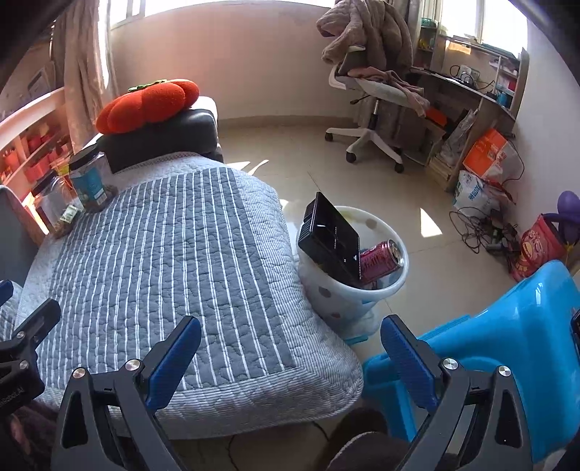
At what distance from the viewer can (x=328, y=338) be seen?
0.979 feet

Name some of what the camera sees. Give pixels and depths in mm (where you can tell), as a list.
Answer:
- blue plastic chair (508, 344)
- black box (332, 236): 309 mm
- pink soda can (381, 259): 321 mm
- white dotted trash bin (348, 294): 282 mm
- office chair (371, 91): 843 mm

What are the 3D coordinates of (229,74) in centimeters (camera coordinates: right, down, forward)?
(-43.3, -126.5, 114.1)

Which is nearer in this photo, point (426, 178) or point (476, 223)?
point (476, 223)

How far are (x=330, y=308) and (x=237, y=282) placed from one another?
14.8 centimetres

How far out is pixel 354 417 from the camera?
408 mm

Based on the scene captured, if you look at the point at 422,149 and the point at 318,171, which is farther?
the point at 422,149

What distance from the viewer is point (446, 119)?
110.6 centimetres

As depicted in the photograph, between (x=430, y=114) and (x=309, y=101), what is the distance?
0.961m

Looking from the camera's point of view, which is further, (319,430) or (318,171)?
(318,171)

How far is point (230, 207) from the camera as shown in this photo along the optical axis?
428 mm

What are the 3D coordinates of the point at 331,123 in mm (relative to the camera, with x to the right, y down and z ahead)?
(334, -1079, 1589)

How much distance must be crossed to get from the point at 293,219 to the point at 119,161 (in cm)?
66.9

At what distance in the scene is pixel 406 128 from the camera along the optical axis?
4.595 ft

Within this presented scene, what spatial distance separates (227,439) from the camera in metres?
0.374

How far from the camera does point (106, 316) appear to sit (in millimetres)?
257

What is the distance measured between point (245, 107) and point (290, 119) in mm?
367

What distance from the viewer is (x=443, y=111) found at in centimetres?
114.7
